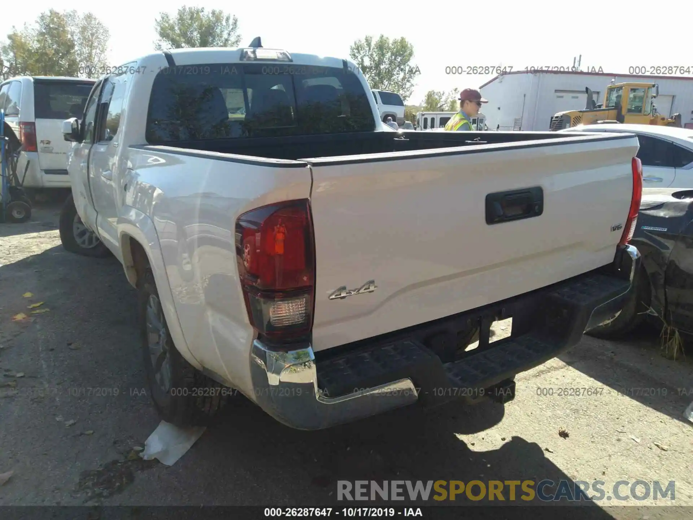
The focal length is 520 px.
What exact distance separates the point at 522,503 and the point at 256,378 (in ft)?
5.08

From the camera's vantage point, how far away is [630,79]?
28656 millimetres

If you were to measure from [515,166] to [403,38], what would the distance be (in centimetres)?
5429

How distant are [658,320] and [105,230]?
439 cm

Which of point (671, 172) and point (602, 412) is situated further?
point (671, 172)

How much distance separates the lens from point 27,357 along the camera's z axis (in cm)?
398

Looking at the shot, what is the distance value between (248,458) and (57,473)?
3.21 ft

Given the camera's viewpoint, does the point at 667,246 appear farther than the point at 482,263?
Yes

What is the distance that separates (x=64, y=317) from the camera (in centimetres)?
475

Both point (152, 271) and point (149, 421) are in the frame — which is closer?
point (152, 271)

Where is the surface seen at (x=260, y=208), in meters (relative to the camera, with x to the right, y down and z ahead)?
(-0.30, -0.18, 1.84)

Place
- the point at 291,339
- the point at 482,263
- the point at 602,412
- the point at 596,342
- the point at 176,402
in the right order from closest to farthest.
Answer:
1. the point at 291,339
2. the point at 482,263
3. the point at 176,402
4. the point at 602,412
5. the point at 596,342

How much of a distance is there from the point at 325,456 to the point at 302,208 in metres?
1.66

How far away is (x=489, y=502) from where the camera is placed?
257 centimetres

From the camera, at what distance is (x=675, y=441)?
120 inches

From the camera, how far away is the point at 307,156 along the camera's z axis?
3906 mm

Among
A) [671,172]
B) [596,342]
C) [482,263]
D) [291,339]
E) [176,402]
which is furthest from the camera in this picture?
[671,172]

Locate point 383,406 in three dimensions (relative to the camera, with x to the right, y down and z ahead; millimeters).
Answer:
(142, 560, 2010)

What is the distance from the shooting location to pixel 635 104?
1819 cm

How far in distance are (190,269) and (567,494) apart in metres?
2.14

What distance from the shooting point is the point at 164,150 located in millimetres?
2691

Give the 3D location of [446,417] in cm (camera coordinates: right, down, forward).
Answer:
(63, 99, 331)

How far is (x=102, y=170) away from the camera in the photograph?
396cm
